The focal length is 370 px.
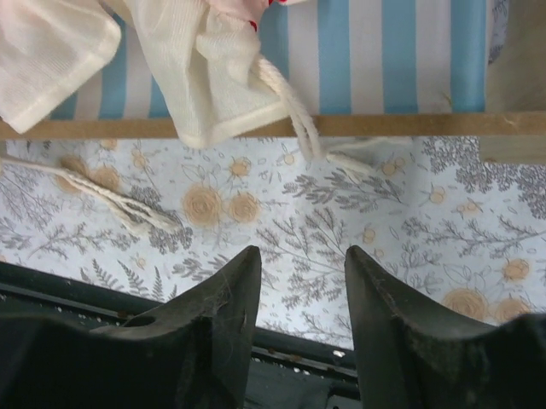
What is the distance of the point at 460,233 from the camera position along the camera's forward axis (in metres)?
0.306

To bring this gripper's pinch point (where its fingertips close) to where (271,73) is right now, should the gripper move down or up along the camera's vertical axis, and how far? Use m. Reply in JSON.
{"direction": "up", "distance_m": 0.085}

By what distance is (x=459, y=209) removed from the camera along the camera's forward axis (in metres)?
0.304

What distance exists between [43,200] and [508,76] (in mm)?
446

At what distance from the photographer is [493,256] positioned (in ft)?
0.989

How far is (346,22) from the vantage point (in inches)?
8.85

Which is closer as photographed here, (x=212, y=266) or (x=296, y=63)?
(x=296, y=63)

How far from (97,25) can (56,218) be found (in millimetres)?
265

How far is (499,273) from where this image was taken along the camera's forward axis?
30.2 centimetres

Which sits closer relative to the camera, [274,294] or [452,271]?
[452,271]

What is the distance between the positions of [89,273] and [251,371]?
20.2 cm

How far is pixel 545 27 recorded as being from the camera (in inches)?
7.13

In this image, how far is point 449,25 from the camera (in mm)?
203

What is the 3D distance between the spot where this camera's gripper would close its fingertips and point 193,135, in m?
0.098

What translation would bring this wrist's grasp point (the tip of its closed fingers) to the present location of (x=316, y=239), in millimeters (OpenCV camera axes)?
(28, 13, 192)

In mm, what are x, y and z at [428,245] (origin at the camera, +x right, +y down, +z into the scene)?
(138, 37, 315)

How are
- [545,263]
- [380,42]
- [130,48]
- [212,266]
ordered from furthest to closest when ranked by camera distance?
[212,266] > [545,263] > [130,48] > [380,42]

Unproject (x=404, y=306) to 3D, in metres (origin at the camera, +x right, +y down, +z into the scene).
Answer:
(0.030, 0.023, 0.081)

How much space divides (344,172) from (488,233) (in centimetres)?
13.5

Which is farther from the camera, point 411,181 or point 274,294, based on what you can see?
point 274,294

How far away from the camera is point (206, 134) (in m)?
0.208

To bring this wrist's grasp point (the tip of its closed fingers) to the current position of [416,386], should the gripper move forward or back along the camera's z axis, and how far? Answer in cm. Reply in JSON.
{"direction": "back", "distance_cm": 9.4}

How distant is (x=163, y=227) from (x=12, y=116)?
6.67 inches

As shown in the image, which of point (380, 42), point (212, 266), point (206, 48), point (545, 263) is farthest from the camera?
point (212, 266)

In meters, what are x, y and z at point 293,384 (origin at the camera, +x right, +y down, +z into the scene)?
(0.021, 0.180, 0.364)

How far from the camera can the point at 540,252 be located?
0.291 metres

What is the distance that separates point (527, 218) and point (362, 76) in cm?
19.5
